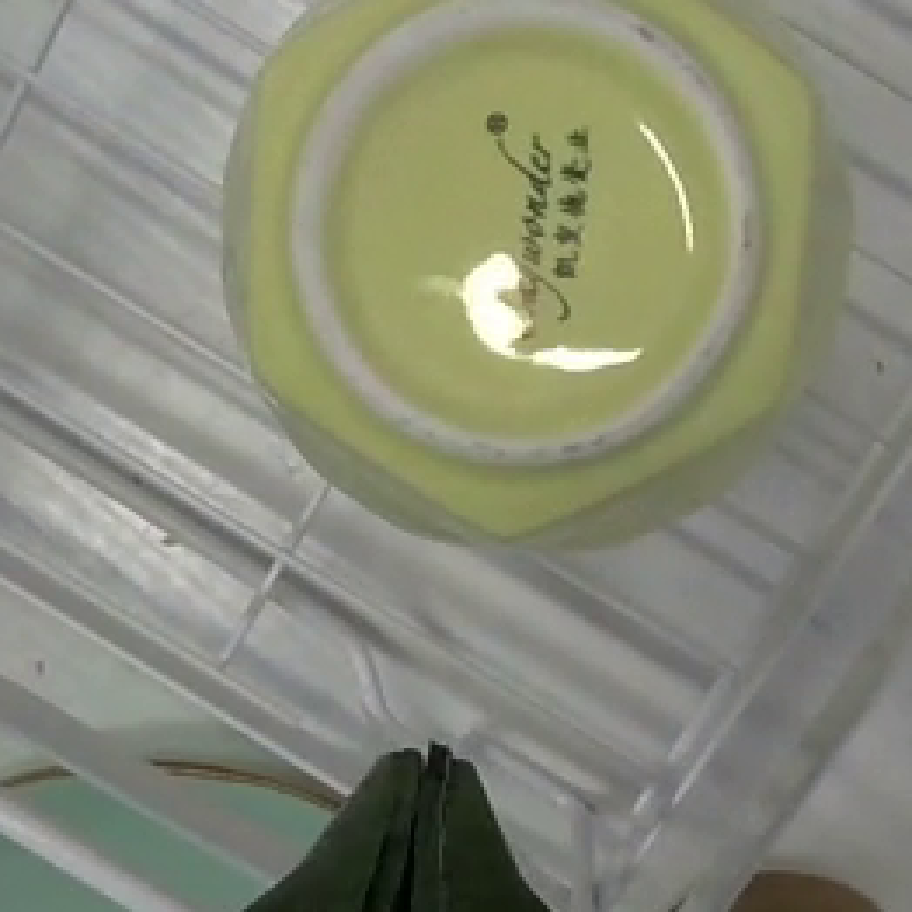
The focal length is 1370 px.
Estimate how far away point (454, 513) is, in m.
0.148
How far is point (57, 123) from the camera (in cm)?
29.3
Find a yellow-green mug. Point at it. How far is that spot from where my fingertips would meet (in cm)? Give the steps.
Where the fingertips would meet: at (423, 789), depth ≈ 14.9 cm
Yellow-green mug: at (541, 182), depth ≈ 14.0 cm
Forward = object depth − fingertip depth = 14.0 − 14.9 = -0.9 cm
Right of the fingertips ≈ 1.2 cm
Down from the fingertips ≈ -6.3 cm
Total distance = √(forward² + right² + down²) = √((-0.9)² + 1.2² + (-6.3)²) = 6.5 cm
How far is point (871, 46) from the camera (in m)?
0.278
